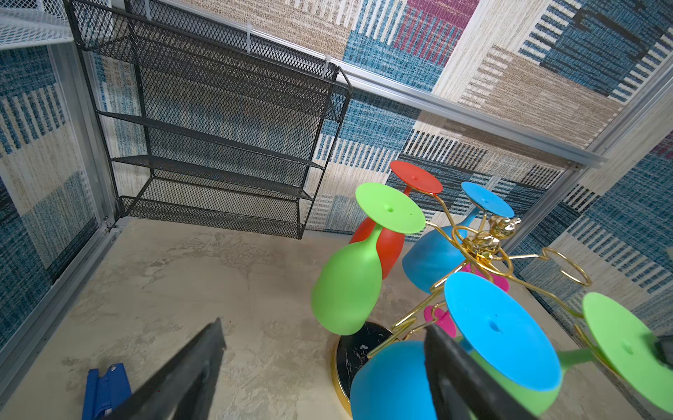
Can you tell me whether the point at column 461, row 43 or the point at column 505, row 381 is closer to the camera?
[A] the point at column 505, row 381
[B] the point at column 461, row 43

[A] the point at column 505, row 381

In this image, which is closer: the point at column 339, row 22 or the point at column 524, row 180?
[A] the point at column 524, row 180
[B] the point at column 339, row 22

[B] the point at column 339, row 22

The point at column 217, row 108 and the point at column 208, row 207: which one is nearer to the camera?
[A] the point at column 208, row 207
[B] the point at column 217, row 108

[B] the point at column 217, row 108

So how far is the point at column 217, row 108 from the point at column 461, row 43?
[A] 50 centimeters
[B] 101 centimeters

[A] 50 centimeters

